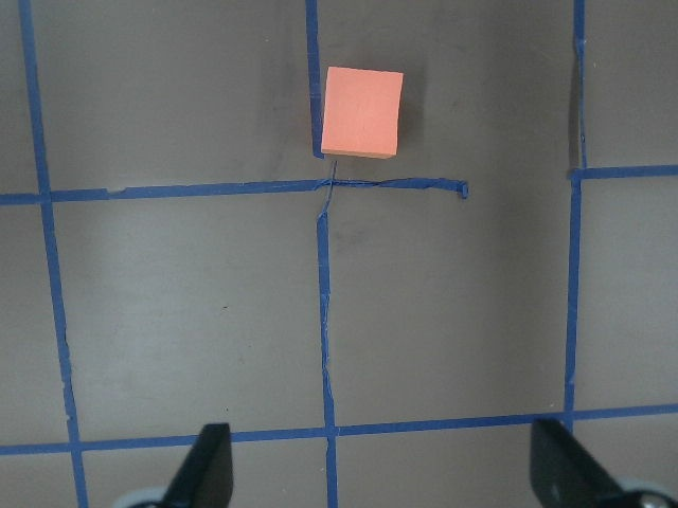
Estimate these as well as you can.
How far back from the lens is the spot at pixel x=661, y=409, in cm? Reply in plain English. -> The camera is 49.2 cm from the spot at pixel x=661, y=409.
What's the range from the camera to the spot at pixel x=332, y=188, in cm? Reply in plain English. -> Estimated at 44.7 cm.
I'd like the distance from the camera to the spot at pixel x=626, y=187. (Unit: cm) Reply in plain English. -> I'd estimate 45.9 cm.
